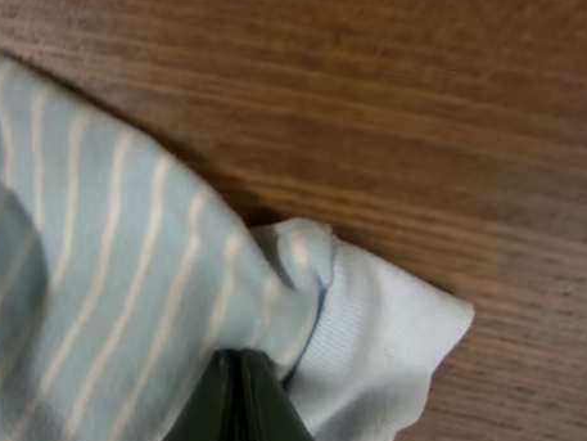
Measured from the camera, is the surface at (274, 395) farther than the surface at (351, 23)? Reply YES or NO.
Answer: NO
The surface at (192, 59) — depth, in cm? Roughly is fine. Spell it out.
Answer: Nine centimetres
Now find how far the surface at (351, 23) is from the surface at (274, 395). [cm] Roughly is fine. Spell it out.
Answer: Eight centimetres
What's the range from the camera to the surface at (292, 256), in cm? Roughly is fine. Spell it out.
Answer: Nine centimetres
